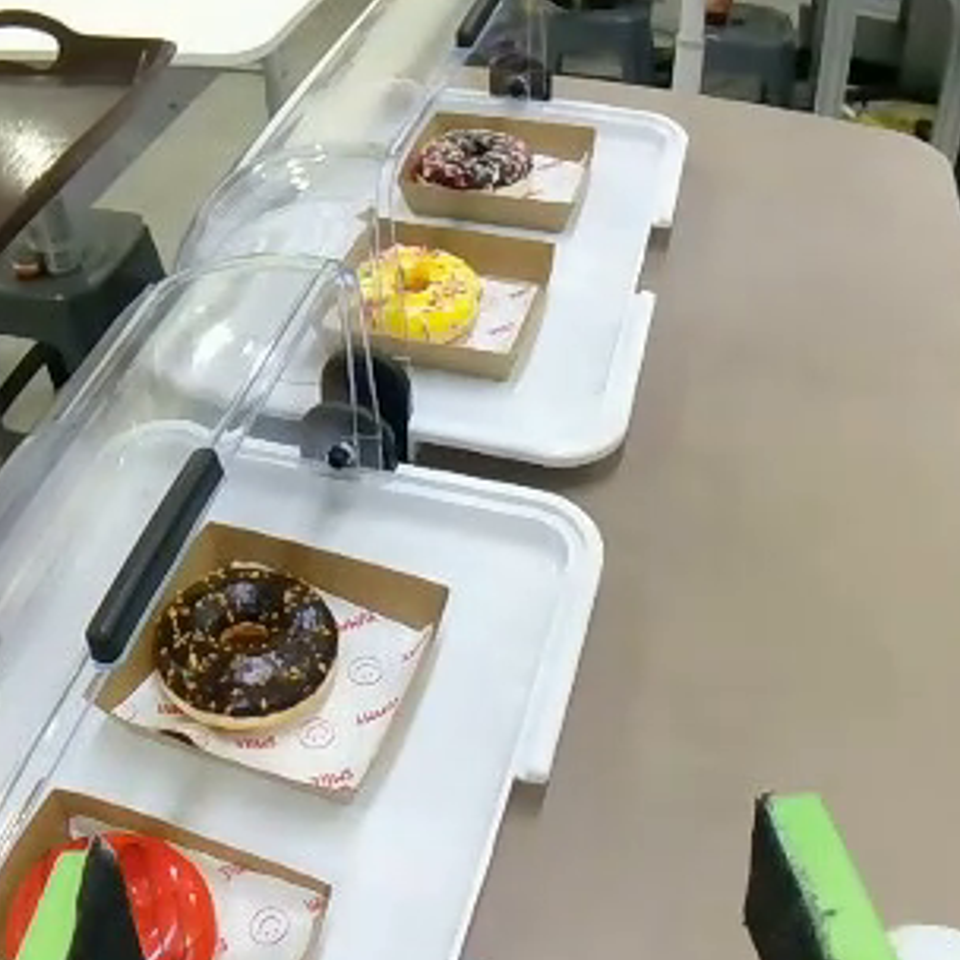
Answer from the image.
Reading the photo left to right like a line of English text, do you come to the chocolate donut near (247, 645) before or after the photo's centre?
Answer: before
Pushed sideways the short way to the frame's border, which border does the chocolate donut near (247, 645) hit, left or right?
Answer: left
